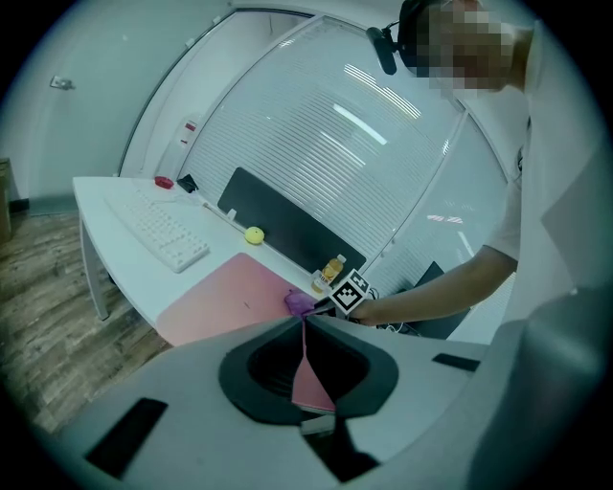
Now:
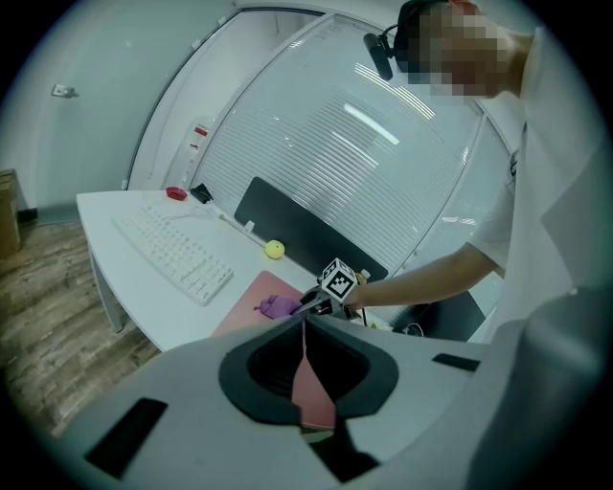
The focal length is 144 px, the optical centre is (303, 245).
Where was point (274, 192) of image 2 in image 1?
[256, 182]
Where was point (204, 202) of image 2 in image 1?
[190, 191]
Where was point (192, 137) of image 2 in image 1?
[182, 133]
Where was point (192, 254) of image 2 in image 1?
[173, 229]
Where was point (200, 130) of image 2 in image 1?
[190, 126]
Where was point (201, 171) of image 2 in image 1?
[188, 163]
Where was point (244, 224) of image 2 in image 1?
[227, 212]
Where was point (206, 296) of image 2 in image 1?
[180, 263]
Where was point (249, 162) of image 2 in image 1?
[234, 154]
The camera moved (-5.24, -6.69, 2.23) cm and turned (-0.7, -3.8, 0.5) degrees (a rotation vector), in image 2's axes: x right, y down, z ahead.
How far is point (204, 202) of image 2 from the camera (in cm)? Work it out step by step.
Match in image 1: (190, 191)
Lens distortion: too large to triangulate
Estimated depth: about 63.1 cm
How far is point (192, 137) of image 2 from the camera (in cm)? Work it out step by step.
Match in image 1: (182, 133)
Lens distortion: too large to triangulate
Estimated depth: about 128.9 cm
